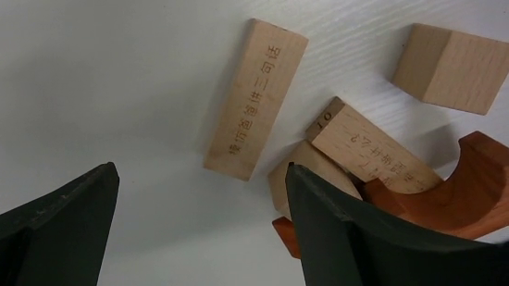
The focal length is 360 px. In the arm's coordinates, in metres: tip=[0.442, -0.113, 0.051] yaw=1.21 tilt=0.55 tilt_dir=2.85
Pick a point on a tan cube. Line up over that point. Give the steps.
Tan cube: pixel (452, 69)
Going straight down, the gripper lands at: (204, 146)
Error right in the image ~ 0.101 m
Error up in the image ~ 0.040 m
Image right, in the arm's axes = (cos(yaw), sin(yaw)) = (cos(1.21), sin(1.21)) = (0.353, 0.936)
Image up, in the arm's axes = (-sin(yaw), cos(yaw)) = (-0.936, 0.353)
Move = error right * image right + error up * image up = 0.101 * (0.353, 0.936) + 0.040 * (-0.936, 0.353) = (-0.002, 0.109) m
New position = tip + move = (0.442, -0.113) + (-0.002, 0.109) = (0.440, -0.004) m
Distance to move = sqrt((-0.002)**2 + 0.109**2) = 0.109 m
Lined up already (within 0.02 m)? 0.109 >= 0.02, so no
